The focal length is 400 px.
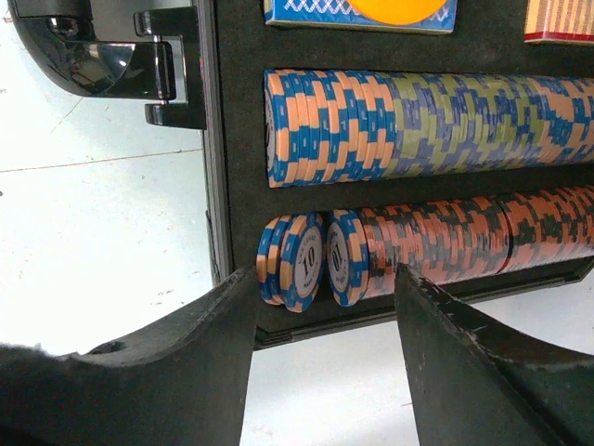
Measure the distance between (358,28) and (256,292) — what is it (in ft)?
0.31

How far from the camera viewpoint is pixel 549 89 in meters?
0.15

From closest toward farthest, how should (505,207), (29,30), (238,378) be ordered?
(238,378), (29,30), (505,207)

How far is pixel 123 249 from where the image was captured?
7.45 inches

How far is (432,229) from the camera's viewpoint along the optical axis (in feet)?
0.51

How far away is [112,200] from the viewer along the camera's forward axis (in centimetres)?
18.1

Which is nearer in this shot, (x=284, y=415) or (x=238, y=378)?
(x=238, y=378)

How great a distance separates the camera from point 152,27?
12.5cm

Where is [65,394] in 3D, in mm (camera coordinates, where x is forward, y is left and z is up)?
(45, 25, -19)

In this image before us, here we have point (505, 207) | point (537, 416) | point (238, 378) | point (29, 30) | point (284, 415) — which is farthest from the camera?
point (284, 415)

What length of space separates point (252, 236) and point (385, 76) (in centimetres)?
7.3

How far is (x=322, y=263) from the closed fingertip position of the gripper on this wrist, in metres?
0.01

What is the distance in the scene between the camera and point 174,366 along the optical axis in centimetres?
6.7

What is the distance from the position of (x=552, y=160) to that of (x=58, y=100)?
205 millimetres

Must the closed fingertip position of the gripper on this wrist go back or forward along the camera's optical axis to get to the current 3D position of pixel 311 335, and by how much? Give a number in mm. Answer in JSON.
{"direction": "forward", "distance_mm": 19}

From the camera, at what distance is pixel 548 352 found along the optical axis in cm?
6.4

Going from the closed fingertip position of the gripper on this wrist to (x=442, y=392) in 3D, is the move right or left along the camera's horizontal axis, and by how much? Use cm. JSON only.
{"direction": "right", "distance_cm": 2.0}

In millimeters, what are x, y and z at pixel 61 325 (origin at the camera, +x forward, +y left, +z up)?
(192, 109, -48)

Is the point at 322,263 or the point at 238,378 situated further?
the point at 322,263

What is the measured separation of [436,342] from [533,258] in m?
0.12

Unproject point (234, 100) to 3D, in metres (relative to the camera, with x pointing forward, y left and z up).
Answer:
(0.131, 0.020, 0.039)

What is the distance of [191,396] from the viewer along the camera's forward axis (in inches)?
2.93

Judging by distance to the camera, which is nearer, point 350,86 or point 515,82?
point 350,86

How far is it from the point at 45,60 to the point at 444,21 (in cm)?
13.7

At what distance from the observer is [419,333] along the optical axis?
0.10m

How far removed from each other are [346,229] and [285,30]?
7.1 centimetres

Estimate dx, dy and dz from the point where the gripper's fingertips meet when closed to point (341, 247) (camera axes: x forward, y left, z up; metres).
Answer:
(0.002, -0.006, 0.008)
